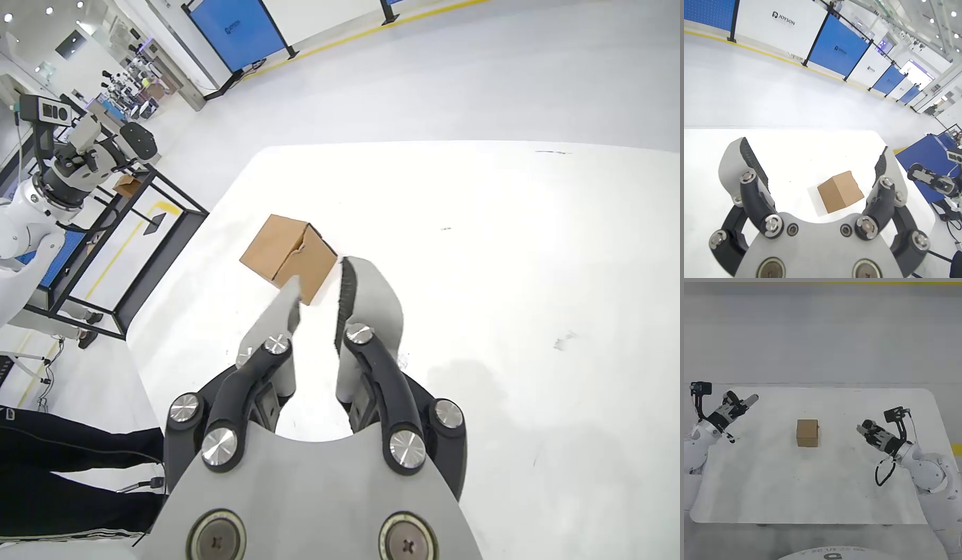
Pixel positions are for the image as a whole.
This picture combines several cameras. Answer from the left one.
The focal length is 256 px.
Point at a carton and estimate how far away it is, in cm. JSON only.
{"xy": [289, 253], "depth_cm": 30.6}
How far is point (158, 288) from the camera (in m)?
0.63
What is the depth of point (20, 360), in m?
2.54
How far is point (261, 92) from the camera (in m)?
3.11
